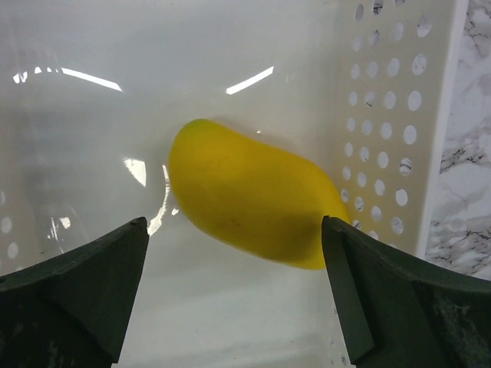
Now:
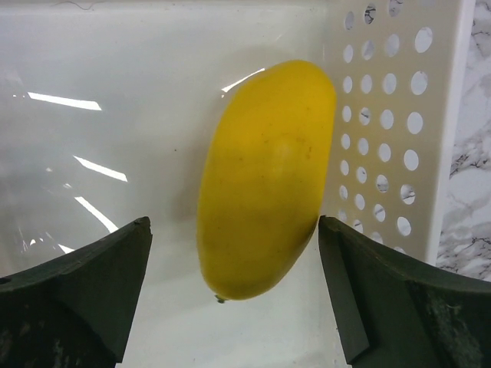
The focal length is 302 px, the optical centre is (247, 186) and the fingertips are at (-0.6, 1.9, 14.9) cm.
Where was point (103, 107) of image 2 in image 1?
[123, 89]
